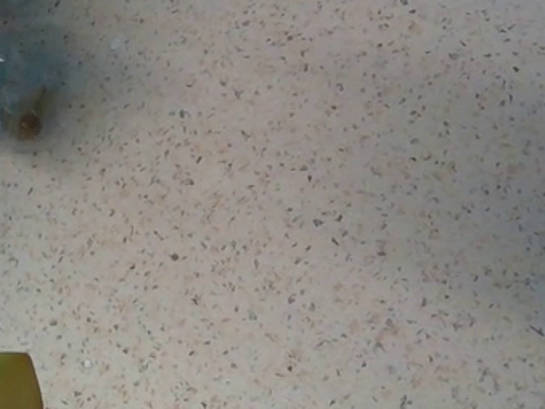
depth from camera for point (81, 327)
A. 31 centimeters B. 17 centimeters C. 9 centimeters D. 5 centimeters
Answer:
A. 31 centimeters
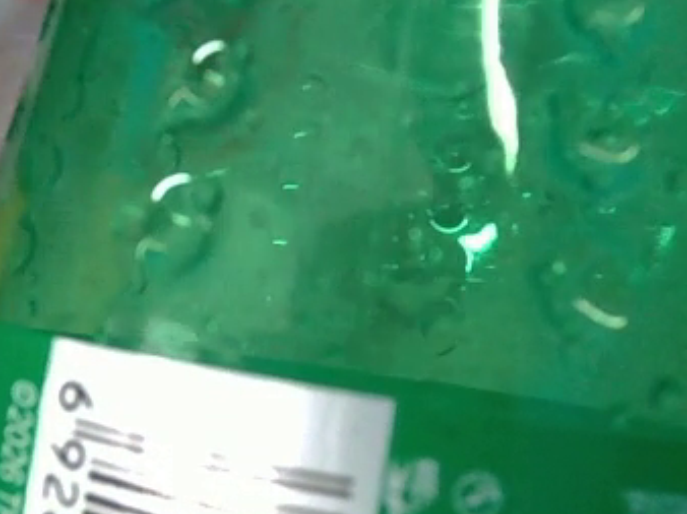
depth from camera for point (431, 177)
A. 3 centimeters B. 5 centimeters
Answer:
B. 5 centimeters
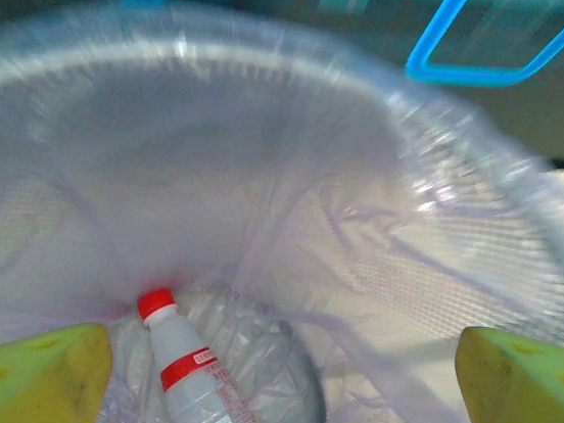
depth from camera for point (357, 148)
A. 6 centimeters B. 10 centimeters C. 4 centimeters D. 17 centimeters
Answer:
D. 17 centimeters
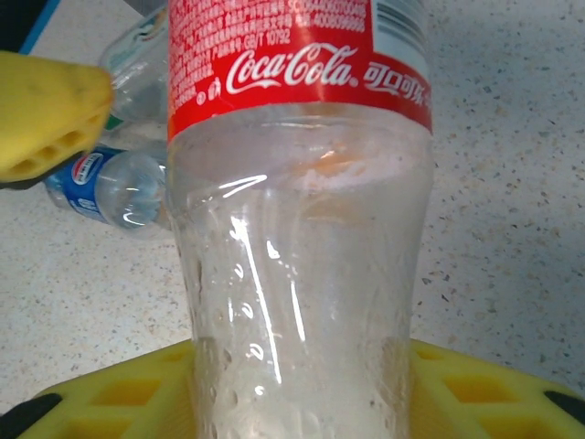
depth from camera for point (59, 271)
A. 32 centimeters B. 47 centimeters C. 22 centimeters
Answer:
A. 32 centimeters
